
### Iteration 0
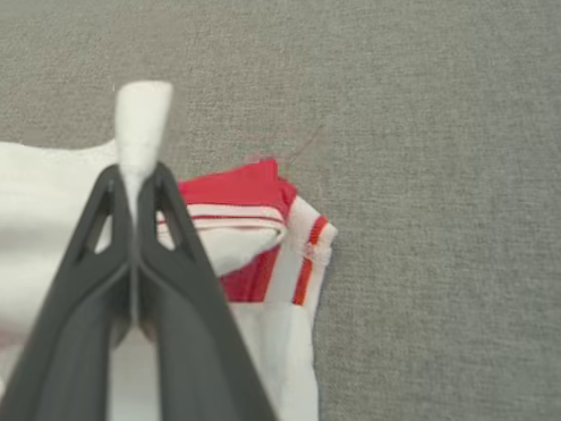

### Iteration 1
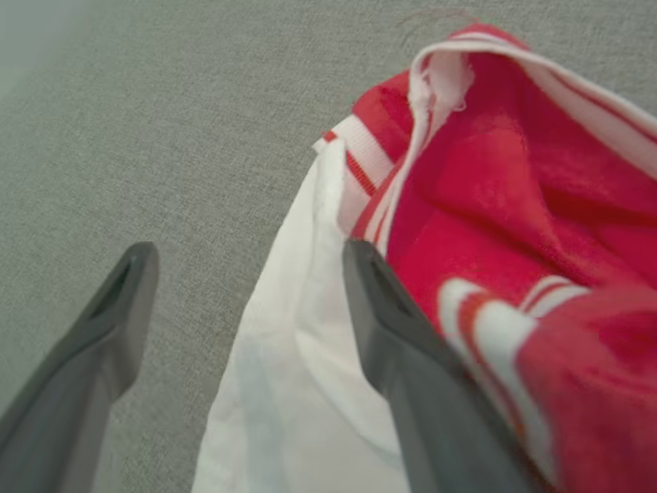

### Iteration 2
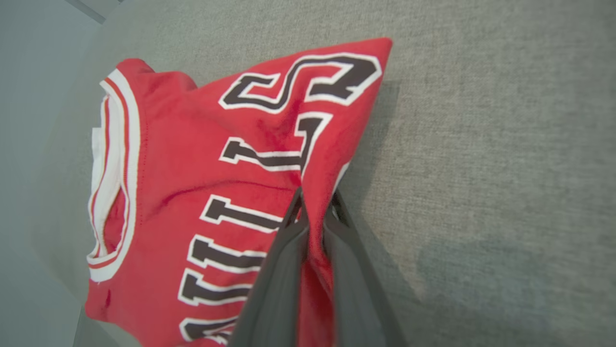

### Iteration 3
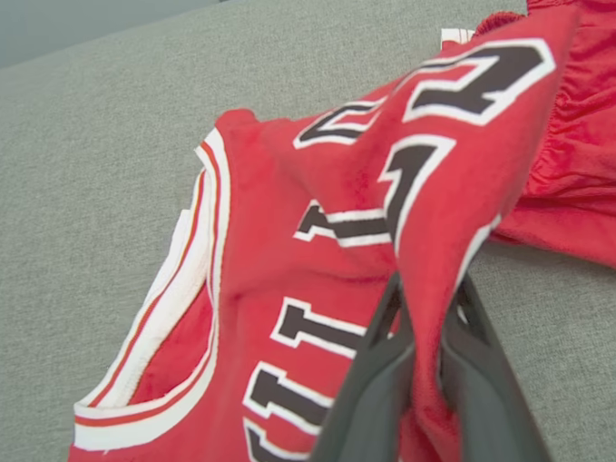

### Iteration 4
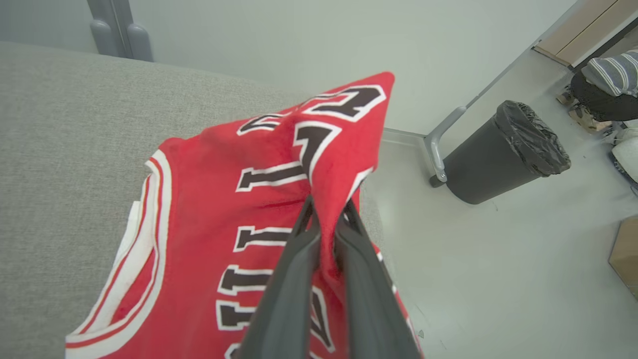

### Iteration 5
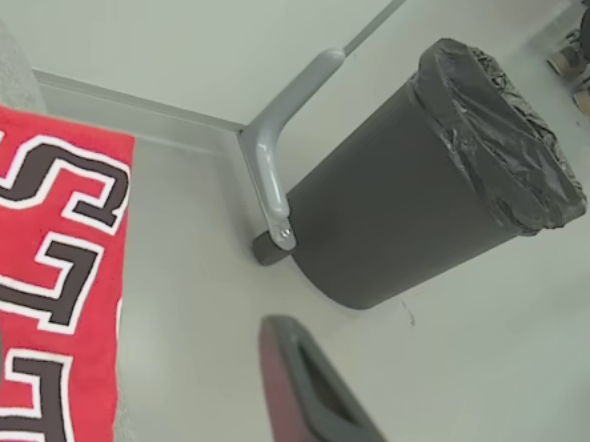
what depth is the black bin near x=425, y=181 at 0.924 m
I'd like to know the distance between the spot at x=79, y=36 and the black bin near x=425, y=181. 0.471 m
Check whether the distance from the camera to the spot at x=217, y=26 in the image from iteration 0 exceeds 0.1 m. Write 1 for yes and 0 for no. 1
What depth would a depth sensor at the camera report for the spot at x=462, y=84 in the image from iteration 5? 0.938 m
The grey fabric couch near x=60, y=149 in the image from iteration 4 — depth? 0.215 m
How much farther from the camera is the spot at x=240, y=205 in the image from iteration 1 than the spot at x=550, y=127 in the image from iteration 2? 0.131 m
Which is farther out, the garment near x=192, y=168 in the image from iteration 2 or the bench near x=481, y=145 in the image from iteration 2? the garment
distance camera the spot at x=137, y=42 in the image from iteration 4 0.533 m
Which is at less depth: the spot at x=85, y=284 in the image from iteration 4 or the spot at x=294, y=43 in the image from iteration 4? the spot at x=85, y=284 in the image from iteration 4
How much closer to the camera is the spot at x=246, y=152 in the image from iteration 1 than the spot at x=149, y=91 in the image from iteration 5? 0.665 m
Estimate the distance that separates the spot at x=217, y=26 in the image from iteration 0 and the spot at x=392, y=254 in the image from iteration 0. 0.159 m
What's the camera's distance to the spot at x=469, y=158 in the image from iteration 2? 0.095 m
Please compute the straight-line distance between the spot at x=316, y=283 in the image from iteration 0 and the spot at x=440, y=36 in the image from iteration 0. 0.141 m
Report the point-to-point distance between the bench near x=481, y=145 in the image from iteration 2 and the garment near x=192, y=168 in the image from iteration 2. 0.135 m
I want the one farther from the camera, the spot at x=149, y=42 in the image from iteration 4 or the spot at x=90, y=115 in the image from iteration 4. the spot at x=149, y=42 in the image from iteration 4
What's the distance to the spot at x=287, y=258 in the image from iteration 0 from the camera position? 0.203 m
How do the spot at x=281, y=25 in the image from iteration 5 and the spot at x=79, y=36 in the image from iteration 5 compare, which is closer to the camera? the spot at x=79, y=36 in the image from iteration 5
